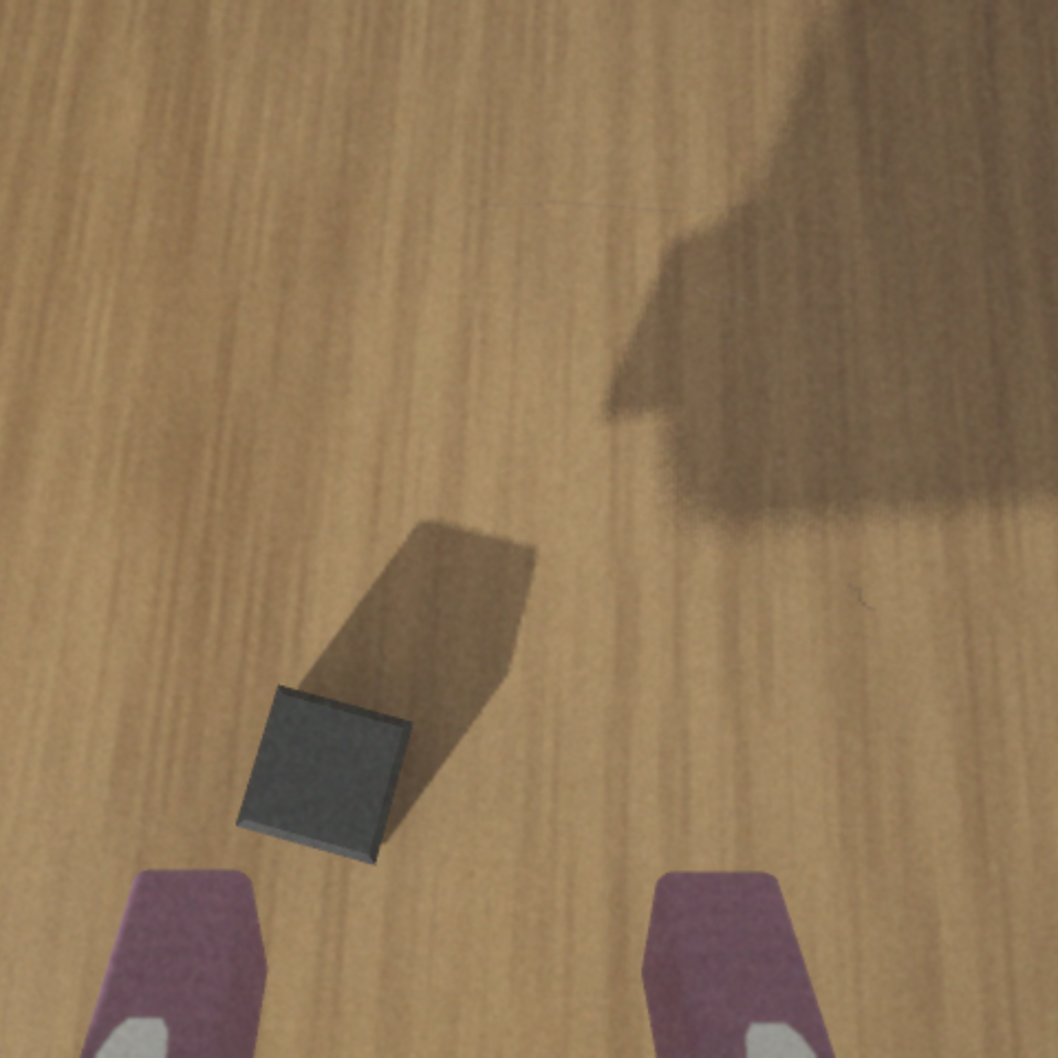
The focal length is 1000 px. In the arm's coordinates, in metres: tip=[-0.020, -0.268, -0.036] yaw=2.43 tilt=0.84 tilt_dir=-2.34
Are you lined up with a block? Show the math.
Block: pixel (325, 774)
Where the gripper would land if lowered straight down: (428, 873)
Offset right in the picture ≈ -0.013 m
Offset up in the picture ≈ 0.014 m
Picture right, in the arm's axes = (cos(yaw), sin(yaw)) = (cos(2.43), sin(2.43)) = (-0.757, 0.653)
Picture up, in the arm's axes = (-sin(yaw), cos(yaw)) = (-0.653, -0.757)
Move = offset right * picture right + offset up * picture up = -0.013 * (-0.757, 0.653) + 0.014 * (-0.653, -0.757) = (0.001, -0.019) m
New position = tip + move = (-0.020, -0.268) + (0.001, -0.019) = (-0.019, -0.287) m
Distance to move = sqrt(0.001^2 + (-0.019)^2) = 0.019 m
Lined up (within 0.02 m)? 0.019 < 0.02, so yes
